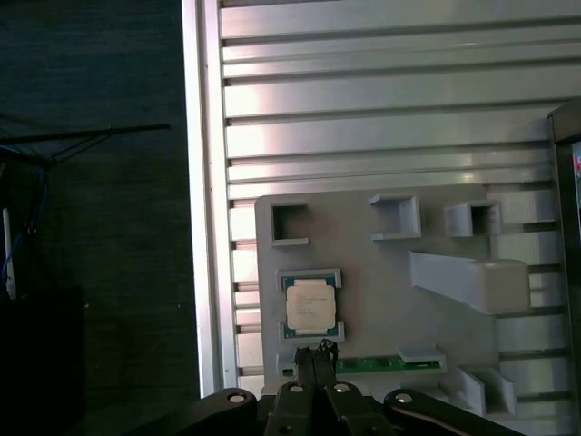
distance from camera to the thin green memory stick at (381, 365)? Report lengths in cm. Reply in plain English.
It's roughly 31.4 centimetres from the lens.
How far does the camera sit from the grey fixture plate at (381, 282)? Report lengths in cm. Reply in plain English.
Around 33.4 centimetres.
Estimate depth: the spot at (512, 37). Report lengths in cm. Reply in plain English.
34.6 centimetres.
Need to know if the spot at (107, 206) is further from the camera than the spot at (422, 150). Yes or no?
Yes.
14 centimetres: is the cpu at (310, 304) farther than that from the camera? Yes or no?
Yes.
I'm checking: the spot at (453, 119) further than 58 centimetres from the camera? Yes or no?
No.
